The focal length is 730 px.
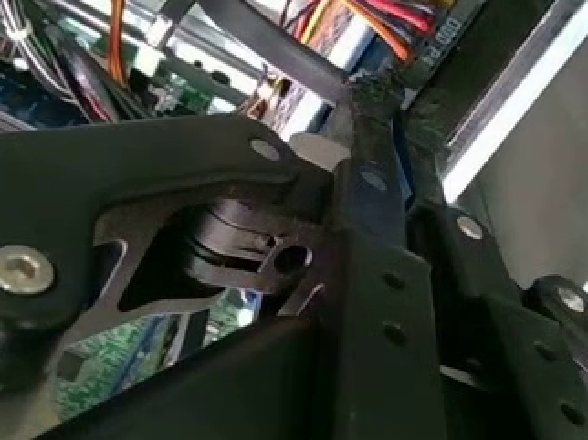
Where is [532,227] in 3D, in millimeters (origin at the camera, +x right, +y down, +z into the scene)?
(84, 2, 253)

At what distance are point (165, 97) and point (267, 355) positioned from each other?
0.833 feet

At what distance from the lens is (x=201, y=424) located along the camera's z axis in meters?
0.07

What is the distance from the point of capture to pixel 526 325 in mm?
97

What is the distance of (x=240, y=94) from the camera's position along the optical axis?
1.051ft

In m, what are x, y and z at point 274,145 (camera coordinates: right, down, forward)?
(-0.003, -0.012, 0.117)

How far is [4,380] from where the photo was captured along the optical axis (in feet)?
0.23

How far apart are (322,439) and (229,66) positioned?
264 mm

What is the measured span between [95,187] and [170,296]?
31 mm

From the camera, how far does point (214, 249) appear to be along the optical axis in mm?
112

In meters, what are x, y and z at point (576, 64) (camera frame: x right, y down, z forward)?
(0.110, -0.060, 0.275)

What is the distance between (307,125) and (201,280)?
73mm

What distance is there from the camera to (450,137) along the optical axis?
168mm

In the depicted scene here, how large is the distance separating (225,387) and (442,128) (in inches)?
4.20

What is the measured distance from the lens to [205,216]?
10.9 centimetres

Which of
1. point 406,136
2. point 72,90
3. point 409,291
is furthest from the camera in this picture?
point 72,90

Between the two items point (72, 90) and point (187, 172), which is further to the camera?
point (72, 90)

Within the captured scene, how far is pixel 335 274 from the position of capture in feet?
0.31

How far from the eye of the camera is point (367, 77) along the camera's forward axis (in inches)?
6.47

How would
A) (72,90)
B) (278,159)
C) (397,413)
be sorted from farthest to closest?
(72,90), (278,159), (397,413)

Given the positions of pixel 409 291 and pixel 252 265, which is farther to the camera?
pixel 252 265

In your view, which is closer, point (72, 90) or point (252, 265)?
point (252, 265)
